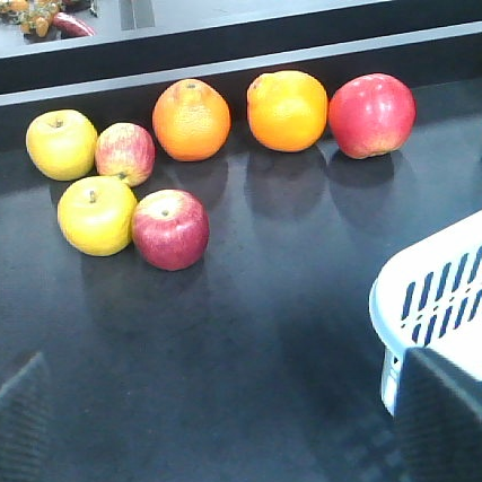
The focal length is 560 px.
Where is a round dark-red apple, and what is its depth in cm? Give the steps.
Position in the image: (172, 230)
Endpoints: (171, 189), (171, 270)
Size in the image = 270 - 189 = 81 px
Real size ≈ 8.0 cm
Depth = focal length × real size / size in the image = 560 × 8.0 / 81 = 55.3 cm
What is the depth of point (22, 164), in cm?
70.3
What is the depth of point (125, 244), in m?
0.58
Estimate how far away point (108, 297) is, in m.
0.56
